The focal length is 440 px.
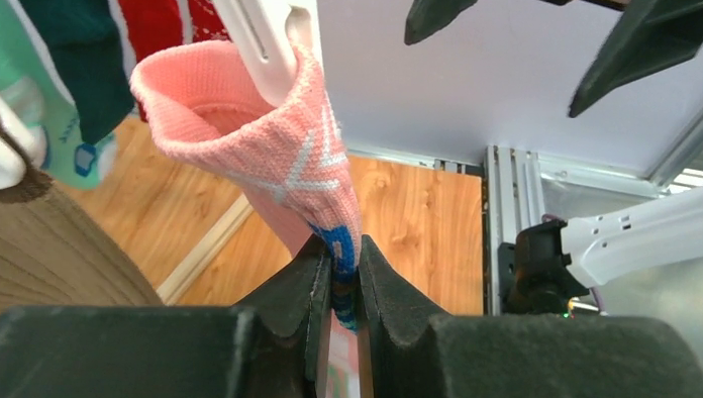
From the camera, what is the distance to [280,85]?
8.6cm

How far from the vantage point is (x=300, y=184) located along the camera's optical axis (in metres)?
0.09

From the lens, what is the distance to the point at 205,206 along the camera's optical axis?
2.185 feet

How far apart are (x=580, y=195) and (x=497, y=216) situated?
16.2cm

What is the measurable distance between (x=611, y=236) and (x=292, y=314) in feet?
1.48

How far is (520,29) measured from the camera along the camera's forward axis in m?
0.62

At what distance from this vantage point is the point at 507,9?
0.60 m

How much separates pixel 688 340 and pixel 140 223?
0.78 m

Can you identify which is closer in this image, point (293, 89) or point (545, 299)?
point (293, 89)

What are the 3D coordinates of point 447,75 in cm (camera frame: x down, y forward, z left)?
(-20.0, 69.9, -15.5)

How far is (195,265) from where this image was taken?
592mm

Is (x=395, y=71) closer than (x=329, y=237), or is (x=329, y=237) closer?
(x=329, y=237)

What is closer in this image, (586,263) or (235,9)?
(235,9)

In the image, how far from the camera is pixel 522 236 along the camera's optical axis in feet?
1.73

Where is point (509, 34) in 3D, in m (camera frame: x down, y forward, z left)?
(-0.240, 0.630, -0.230)

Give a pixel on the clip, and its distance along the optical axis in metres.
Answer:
[260,1], 0.072 metres

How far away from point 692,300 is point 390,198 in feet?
1.49

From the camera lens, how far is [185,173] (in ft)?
2.31
